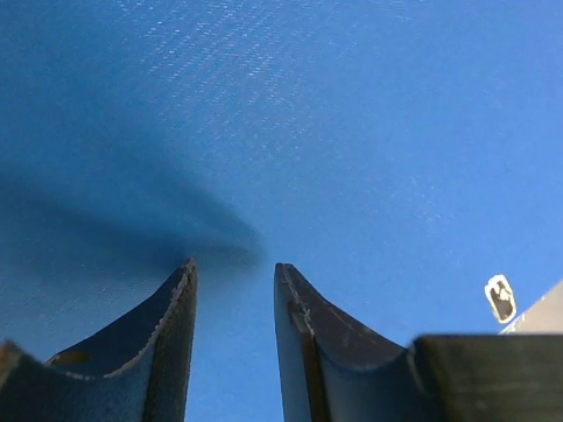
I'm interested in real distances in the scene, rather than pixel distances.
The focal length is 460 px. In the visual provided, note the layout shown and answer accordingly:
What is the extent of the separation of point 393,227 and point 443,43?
68mm

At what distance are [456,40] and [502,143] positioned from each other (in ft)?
0.161

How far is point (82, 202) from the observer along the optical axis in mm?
132

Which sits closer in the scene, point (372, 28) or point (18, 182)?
point (18, 182)

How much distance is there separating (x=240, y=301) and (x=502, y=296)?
0.430 ft

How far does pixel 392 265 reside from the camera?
184 mm

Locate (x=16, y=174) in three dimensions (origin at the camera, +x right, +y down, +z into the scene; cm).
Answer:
(-7.4, -1.0, 12.2)

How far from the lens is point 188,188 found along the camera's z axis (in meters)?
0.143

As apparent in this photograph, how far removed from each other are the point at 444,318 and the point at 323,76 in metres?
0.121

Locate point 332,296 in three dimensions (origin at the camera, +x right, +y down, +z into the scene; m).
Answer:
(0.019, 0.033, 0.177)

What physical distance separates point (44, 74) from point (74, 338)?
0.268 feet

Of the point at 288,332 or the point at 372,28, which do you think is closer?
the point at 288,332

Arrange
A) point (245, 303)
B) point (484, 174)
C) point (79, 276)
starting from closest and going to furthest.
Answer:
point (79, 276), point (245, 303), point (484, 174)

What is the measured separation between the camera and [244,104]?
0.142m

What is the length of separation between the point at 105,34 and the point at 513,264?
0.194 meters

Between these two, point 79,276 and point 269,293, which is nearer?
point 79,276

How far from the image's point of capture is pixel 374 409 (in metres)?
0.053

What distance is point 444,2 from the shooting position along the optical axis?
0.158m

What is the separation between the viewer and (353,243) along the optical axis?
0.173 meters

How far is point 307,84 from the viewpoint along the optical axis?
148 mm

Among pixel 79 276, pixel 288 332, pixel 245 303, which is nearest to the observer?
pixel 288 332

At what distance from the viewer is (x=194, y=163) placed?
14.1 centimetres

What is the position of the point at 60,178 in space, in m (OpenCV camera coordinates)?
(-0.064, -0.009, 0.127)
